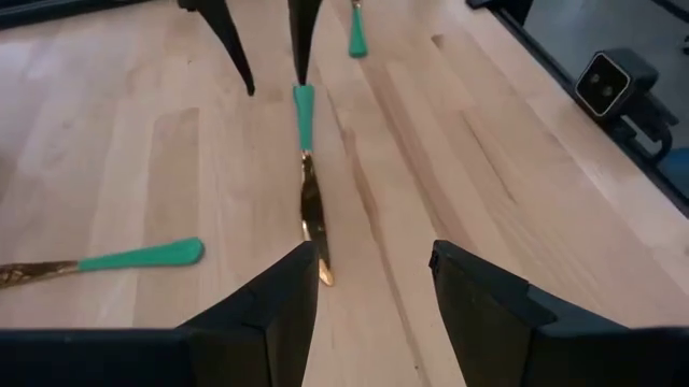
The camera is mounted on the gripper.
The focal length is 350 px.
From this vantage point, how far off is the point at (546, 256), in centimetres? Around 25.4 centimetres.
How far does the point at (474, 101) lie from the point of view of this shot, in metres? The camera is 0.353 metres from the point at (474, 101).
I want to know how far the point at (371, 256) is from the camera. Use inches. It's 10.5 inches away.
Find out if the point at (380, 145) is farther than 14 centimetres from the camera yes
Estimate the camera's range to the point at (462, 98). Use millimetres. 357 millimetres, roughly.
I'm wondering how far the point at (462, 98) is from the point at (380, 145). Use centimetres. Estimated: 10.6 centimetres.
